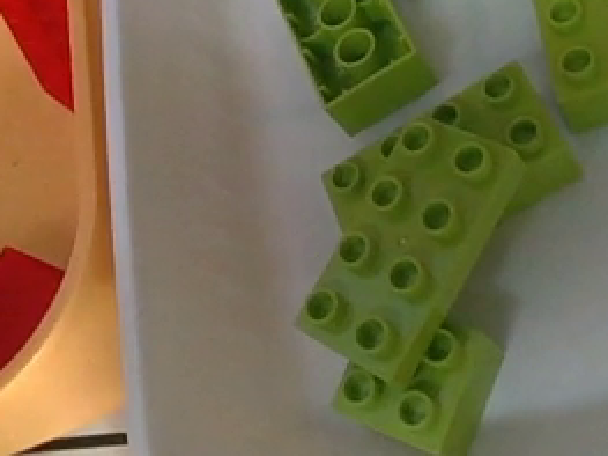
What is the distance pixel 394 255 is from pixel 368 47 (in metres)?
0.076

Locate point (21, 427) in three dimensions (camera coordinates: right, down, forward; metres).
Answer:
(-0.079, 0.056, 0.261)

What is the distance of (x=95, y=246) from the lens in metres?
0.233

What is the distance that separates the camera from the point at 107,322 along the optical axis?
24.5 centimetres

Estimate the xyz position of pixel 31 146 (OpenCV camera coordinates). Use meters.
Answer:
(-0.104, -0.031, 0.350)

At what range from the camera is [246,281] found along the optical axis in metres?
0.269

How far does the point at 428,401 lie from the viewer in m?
0.219

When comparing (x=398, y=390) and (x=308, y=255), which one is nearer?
(x=398, y=390)

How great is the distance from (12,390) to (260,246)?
0.083 metres

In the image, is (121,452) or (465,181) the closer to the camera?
(465,181)

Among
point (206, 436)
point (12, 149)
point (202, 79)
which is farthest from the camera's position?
point (12, 149)

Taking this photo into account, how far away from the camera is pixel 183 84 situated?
0.914 feet

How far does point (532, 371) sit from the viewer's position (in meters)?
0.233

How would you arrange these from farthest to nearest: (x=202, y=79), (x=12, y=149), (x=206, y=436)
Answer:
(x=12, y=149), (x=202, y=79), (x=206, y=436)

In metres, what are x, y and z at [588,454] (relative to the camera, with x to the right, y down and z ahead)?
(0.068, 0.054, 0.220)

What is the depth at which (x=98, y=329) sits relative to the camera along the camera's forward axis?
242 millimetres

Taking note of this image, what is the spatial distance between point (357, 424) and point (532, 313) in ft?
0.183

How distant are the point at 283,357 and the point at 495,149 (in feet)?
0.284

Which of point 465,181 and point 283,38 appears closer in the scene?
point 465,181

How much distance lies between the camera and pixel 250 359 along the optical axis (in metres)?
0.254

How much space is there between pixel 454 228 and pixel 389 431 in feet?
0.172

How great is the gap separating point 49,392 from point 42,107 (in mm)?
146

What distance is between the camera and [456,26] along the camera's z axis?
0.280 m
